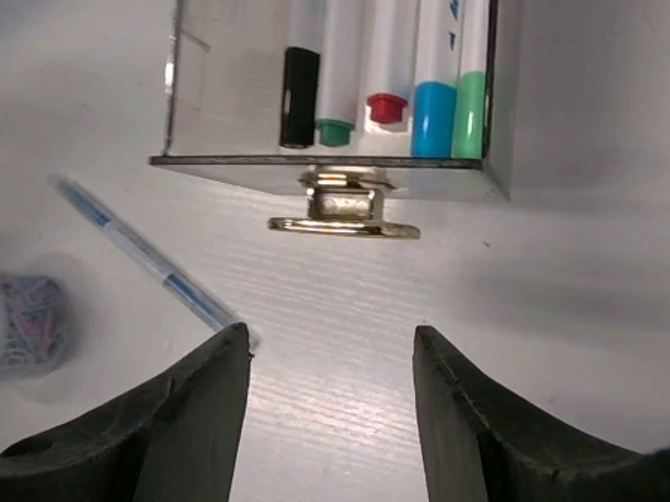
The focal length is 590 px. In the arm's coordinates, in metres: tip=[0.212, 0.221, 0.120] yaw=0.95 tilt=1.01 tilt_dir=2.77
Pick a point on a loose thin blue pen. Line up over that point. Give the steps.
Loose thin blue pen: at (150, 259)
Spot straight below the gripper: (434, 331)
Error right in the picture ≈ -0.145 m
Error up in the picture ≈ 0.035 m
Picture right, in the arm's axes = (cos(yaw), sin(yaw)) = (cos(0.95), sin(0.95)) = (0.582, 0.813)
Picture up, in the arm's axes = (-sin(yaw), cos(yaw)) = (-0.813, 0.582)
Move = error right × picture right + error up × picture up = -0.145 × (0.582, 0.813) + 0.035 × (-0.813, 0.582) = (-0.113, -0.098) m
Goal = tip + move = (0.212, 0.221) + (-0.113, -0.098) = (0.099, 0.123) m
Distance to move = √((-0.113)² + (-0.098)²) = 0.150 m
Lined up to begin with (within 0.02 m)? 0.150 ≥ 0.02, so no
